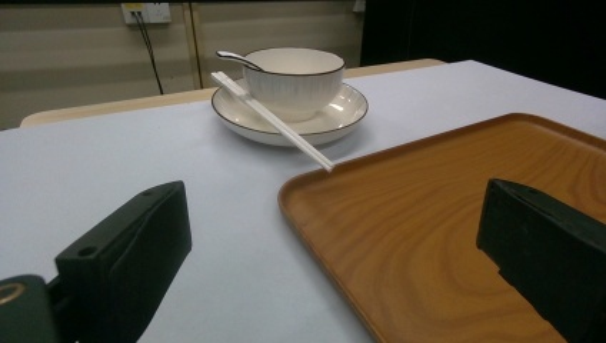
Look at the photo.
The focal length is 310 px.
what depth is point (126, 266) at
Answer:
0.06 m
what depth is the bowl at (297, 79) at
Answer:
0.31 m
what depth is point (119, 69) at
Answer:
1.29 m
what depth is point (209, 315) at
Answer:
0.18 m
